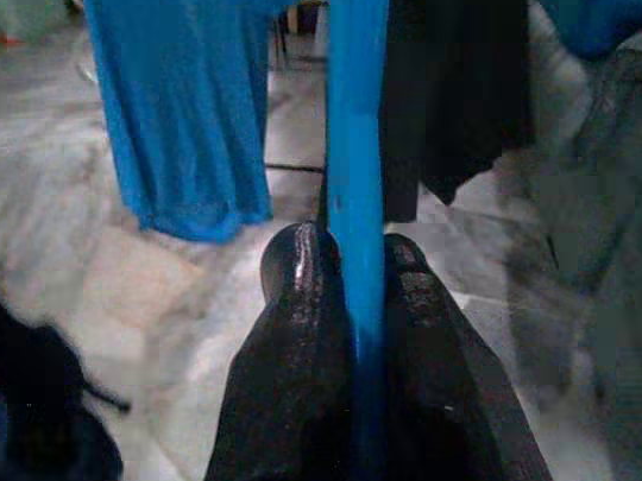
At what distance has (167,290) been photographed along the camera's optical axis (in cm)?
105.2

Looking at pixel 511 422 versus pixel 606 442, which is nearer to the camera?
pixel 511 422

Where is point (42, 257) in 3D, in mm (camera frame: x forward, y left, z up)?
(1116, 661, -39)

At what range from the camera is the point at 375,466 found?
66 millimetres

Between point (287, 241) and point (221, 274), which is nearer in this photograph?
point (287, 241)

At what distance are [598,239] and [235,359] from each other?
993 millimetres

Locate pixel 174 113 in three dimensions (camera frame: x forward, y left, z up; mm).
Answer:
(827, 255, 220)

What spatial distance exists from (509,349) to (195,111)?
75.5 cm

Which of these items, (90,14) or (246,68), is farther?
(246,68)

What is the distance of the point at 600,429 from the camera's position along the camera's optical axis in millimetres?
855

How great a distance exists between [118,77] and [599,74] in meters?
0.832

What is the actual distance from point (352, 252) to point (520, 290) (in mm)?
1090

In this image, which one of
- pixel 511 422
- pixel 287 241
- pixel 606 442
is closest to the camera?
pixel 511 422

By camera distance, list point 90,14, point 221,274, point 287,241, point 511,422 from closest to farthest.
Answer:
point 511,422
point 287,241
point 90,14
point 221,274

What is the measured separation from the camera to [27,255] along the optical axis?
1.119m

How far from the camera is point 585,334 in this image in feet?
3.231

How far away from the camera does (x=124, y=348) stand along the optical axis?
94.9cm

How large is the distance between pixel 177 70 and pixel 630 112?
2.508ft

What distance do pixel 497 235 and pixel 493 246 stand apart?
0.139ft

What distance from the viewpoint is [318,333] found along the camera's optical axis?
64 mm

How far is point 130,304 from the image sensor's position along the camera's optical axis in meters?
1.021

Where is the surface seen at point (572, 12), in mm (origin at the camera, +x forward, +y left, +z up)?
(925, -479, 435)

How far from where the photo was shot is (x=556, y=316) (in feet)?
3.331
